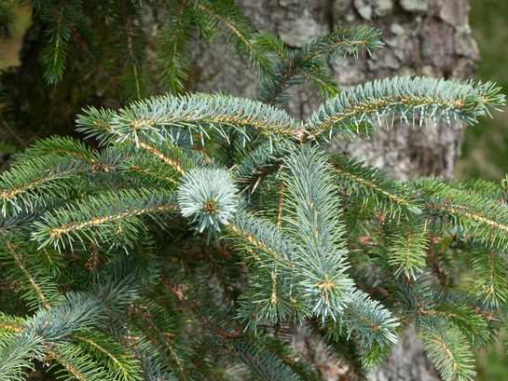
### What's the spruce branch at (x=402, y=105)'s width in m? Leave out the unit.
0.031

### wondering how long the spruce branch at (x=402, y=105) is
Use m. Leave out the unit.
0.140

